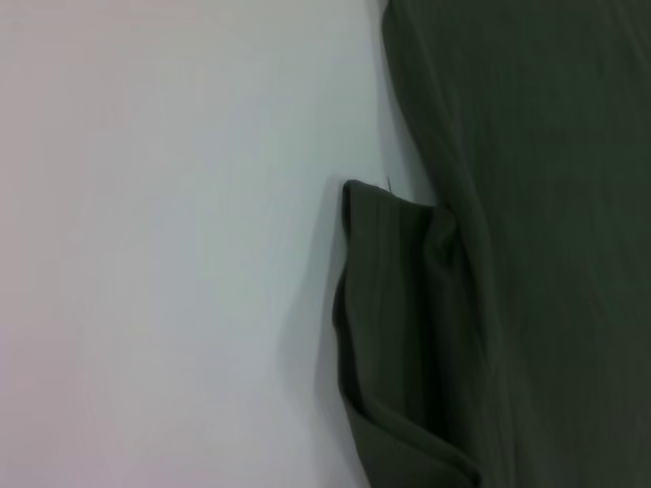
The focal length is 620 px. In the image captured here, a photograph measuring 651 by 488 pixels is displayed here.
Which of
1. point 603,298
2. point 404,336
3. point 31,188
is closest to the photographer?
point 31,188

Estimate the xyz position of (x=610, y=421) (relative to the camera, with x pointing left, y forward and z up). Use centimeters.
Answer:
(-12.0, 25.6, -7.1)

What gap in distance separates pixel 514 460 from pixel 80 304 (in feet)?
0.506

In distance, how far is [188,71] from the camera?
0.229 meters

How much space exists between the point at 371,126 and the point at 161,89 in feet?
0.294

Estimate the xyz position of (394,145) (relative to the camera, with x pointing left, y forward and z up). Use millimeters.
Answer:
(-32, 265, 44)

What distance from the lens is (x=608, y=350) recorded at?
27.4 cm

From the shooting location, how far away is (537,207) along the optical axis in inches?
11.44

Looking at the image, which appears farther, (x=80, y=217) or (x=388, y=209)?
(x=388, y=209)

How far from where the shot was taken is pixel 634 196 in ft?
1.093

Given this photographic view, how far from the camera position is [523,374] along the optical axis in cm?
24.3

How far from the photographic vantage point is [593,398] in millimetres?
257

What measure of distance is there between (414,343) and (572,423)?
0.251 ft

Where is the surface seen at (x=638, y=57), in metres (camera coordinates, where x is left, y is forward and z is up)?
(-0.204, 0.400, 0.122)

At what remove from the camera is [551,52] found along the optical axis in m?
0.352

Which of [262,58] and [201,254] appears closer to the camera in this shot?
[201,254]

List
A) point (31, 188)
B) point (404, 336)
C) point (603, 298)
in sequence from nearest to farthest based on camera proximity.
point (31, 188)
point (404, 336)
point (603, 298)

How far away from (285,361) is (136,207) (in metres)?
0.068

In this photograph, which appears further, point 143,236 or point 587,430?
point 587,430

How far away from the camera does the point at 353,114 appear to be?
0.261m

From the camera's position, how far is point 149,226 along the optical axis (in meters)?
0.197

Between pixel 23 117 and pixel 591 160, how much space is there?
0.886ft

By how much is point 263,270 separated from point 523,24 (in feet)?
0.768
